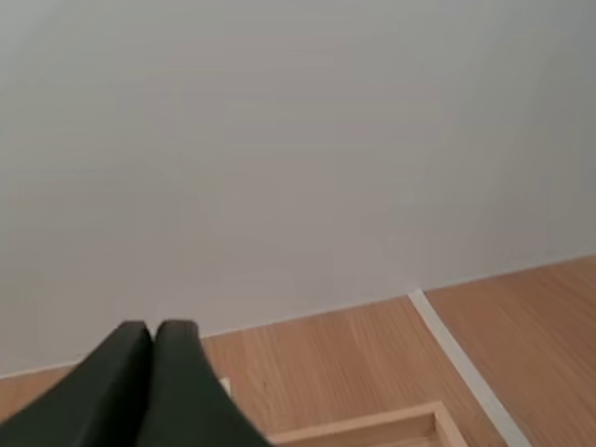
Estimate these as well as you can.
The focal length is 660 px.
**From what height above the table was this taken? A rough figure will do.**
It's 32 centimetres up.

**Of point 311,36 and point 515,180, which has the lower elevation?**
It's point 515,180.

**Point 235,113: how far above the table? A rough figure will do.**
Its height is 22 centimetres.

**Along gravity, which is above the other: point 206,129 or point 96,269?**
It's point 206,129.

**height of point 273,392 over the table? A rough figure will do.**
It's 0 centimetres up.

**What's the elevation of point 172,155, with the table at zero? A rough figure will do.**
It's 19 centimetres up.

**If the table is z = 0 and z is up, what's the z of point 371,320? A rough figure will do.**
Its height is 0 centimetres.

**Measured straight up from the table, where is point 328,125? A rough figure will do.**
Its height is 19 centimetres.

